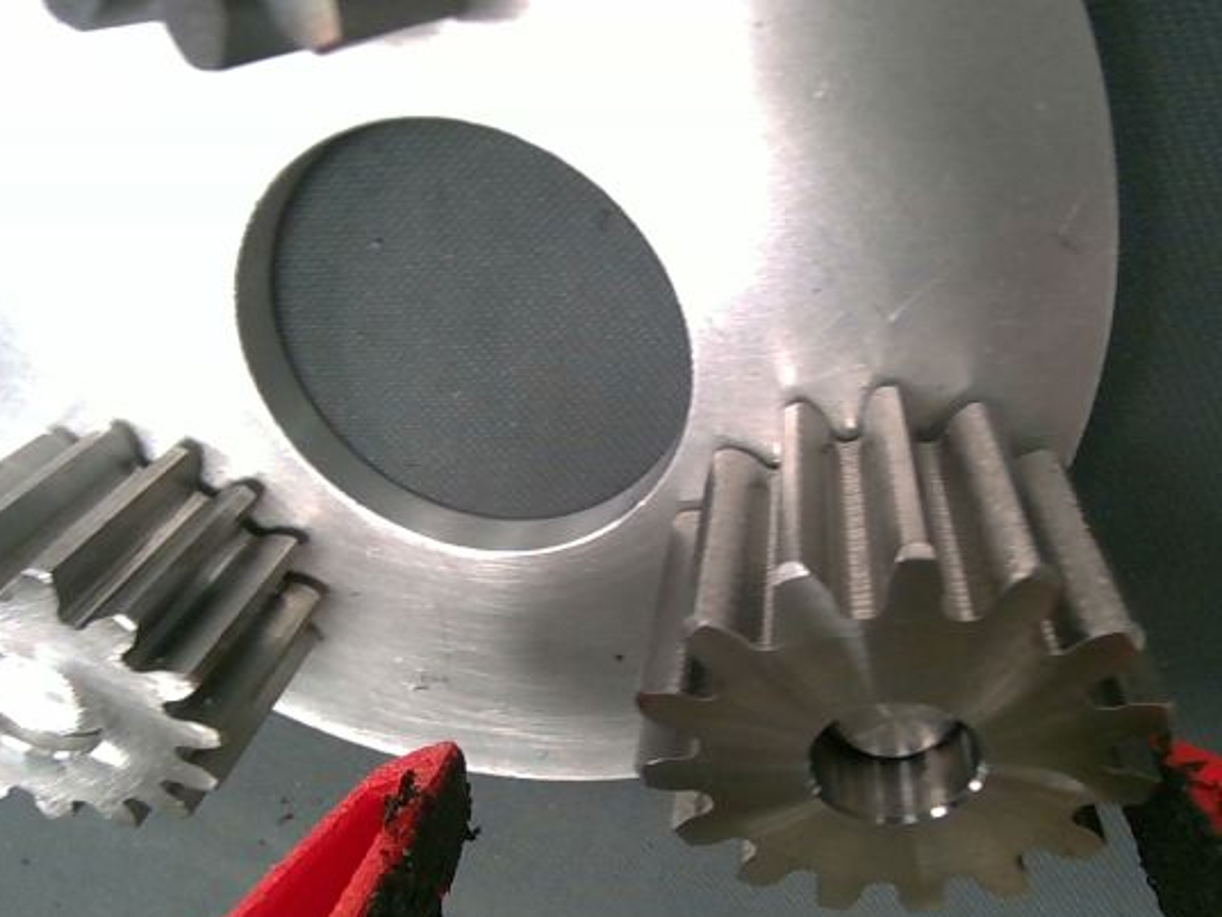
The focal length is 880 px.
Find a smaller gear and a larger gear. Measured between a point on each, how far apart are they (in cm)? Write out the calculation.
Smaller gear: pixel (149, 620), depth ≈ 9.0 cm
Larger gear: pixel (897, 649), depth ≈ 7.4 cm
Difference across the image ≈ 7.5 cm
Depth difference = 9.0 - 7.4 = 1.6 cm
Straight-line distance = √(difference across the image² + depth difference²) = √(7.5² + 1.6²) = 7.7 cm
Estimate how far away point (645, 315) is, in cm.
9.8
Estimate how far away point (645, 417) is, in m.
0.10
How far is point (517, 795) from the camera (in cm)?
14.8
